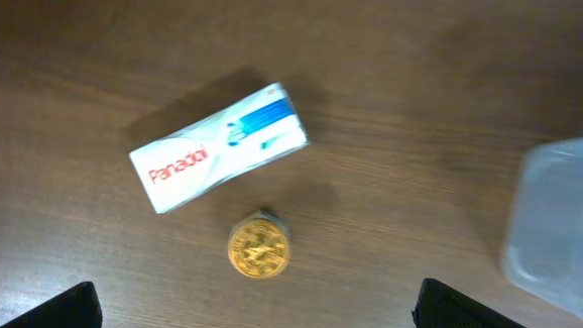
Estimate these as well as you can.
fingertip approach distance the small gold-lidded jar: 0.106 m
